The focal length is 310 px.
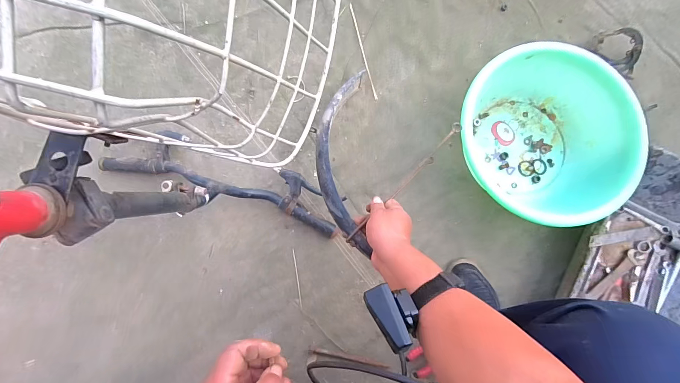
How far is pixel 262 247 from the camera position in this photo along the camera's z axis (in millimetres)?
674

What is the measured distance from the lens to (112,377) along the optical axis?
639 millimetres

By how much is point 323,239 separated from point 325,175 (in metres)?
0.189

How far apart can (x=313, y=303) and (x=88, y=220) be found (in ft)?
1.543

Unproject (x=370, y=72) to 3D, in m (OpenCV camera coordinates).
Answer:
(0.068, -0.268, 0.706)

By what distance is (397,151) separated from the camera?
698 millimetres

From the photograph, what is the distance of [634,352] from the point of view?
248 millimetres

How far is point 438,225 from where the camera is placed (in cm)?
69.2

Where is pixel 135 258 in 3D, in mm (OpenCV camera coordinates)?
(-428, 140, 654)

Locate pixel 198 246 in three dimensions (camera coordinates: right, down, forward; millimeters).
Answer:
(-302, 116, 667)

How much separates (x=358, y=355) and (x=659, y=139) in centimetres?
84.6

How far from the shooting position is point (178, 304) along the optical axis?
65.4 cm

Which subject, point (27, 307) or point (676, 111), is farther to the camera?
point (676, 111)

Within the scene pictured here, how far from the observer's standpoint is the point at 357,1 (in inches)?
28.26

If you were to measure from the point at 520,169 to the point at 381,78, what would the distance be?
0.375 m

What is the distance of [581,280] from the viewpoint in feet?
1.934

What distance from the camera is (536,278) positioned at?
2.259 ft

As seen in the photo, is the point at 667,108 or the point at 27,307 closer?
the point at 27,307

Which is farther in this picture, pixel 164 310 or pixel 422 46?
pixel 422 46

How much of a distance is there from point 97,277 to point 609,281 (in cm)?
109.3

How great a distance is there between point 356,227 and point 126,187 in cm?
53.1
